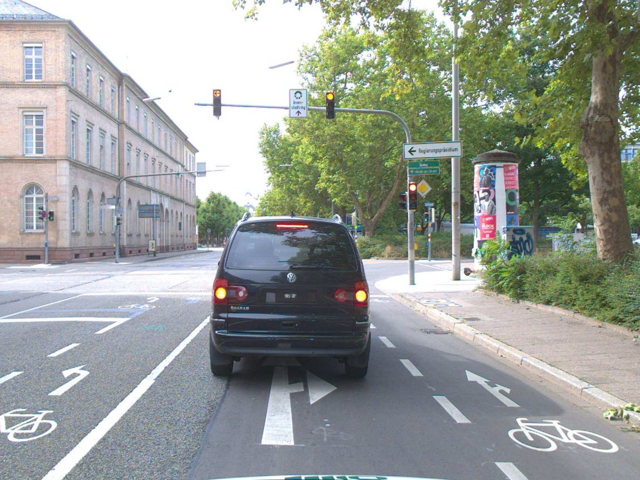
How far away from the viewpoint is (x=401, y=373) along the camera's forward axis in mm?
7409

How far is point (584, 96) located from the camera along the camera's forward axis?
12835 mm

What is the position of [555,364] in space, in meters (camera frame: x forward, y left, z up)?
(7.69, -2.76, -1.40)

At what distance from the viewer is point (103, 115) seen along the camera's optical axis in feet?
150

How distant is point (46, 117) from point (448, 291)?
96.8 feet

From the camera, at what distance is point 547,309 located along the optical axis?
1230 cm

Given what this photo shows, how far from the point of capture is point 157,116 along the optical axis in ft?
208

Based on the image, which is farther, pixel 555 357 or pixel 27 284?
pixel 27 284

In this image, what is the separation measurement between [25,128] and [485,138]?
108ft

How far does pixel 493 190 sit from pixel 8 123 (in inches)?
1143

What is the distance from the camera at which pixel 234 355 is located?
6.57 m

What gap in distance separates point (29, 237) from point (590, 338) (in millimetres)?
35271

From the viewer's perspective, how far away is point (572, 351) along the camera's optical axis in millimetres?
8419

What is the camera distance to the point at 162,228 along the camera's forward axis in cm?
6671

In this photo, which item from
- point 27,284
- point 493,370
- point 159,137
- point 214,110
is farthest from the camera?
point 159,137

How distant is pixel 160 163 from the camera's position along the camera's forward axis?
65.2m

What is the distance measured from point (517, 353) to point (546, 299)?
4594mm

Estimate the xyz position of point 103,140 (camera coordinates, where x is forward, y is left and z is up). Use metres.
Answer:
(46.11, 15.62, 6.85)

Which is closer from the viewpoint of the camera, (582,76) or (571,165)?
(582,76)

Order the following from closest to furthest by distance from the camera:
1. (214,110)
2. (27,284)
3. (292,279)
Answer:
(292,279), (214,110), (27,284)

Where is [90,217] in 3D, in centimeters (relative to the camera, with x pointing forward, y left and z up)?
(4315, 1551, 144)

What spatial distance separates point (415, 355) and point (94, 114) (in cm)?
3972

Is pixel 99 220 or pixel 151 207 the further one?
pixel 151 207
